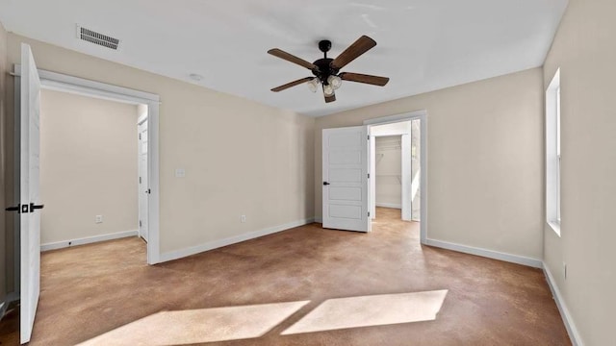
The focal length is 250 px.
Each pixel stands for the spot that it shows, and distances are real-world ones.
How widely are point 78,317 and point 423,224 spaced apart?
4.24m

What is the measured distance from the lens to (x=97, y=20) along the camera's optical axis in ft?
6.94

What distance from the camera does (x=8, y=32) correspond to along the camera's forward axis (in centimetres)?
229

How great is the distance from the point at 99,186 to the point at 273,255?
3.31 metres

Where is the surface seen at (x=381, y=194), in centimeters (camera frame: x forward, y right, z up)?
(803, 233, -69)

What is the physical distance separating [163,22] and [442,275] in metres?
3.75

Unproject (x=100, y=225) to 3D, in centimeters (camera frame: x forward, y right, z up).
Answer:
(432, -354, -89)

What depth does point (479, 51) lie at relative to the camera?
2.70m

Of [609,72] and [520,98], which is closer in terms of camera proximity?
[609,72]

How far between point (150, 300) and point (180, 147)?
76.5 inches

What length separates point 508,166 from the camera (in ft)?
10.8

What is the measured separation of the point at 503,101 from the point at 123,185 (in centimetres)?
616

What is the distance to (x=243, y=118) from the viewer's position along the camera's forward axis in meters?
4.32

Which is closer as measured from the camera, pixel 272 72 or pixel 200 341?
pixel 200 341

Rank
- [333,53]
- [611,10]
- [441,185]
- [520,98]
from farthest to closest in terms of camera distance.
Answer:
1. [441,185]
2. [520,98]
3. [333,53]
4. [611,10]

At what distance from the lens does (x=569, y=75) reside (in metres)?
1.97

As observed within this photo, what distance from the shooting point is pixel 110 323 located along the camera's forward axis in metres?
2.02

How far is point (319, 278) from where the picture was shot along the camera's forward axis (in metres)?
2.83

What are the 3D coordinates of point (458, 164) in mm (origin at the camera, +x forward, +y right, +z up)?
(3715, 2207, 120)

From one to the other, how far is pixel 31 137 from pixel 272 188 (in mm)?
3374

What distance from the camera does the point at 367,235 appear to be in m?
4.59

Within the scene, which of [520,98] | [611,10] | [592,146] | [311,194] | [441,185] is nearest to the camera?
[611,10]

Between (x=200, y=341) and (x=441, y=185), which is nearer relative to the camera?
(x=200, y=341)
